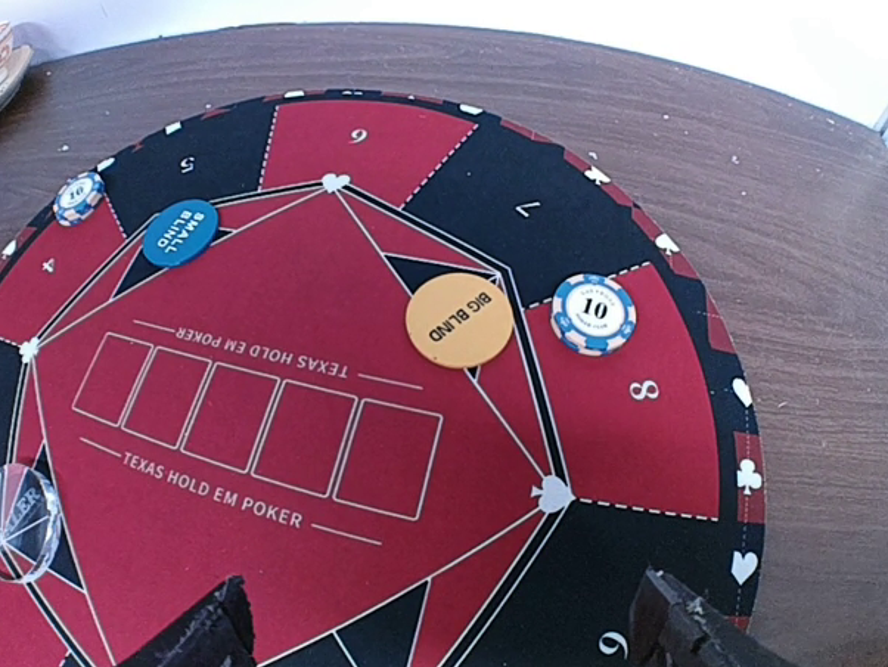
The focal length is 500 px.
For the fingers to line up with the smooth blue button, the hand should shift 147 mm to the left.
The z-distance from the camera to the smooth blue button is 255 mm.
Going by the hand-eye camera, the hand must shift toward the smooth blue button up.
